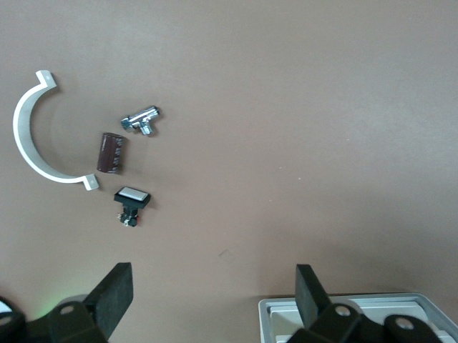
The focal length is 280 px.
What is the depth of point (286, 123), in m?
0.434
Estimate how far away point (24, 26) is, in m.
0.427
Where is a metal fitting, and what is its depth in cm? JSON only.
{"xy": [139, 121], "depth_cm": 42.7}
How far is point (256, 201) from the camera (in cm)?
46.3
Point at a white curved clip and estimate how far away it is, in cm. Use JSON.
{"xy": [23, 112], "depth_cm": 44.0}
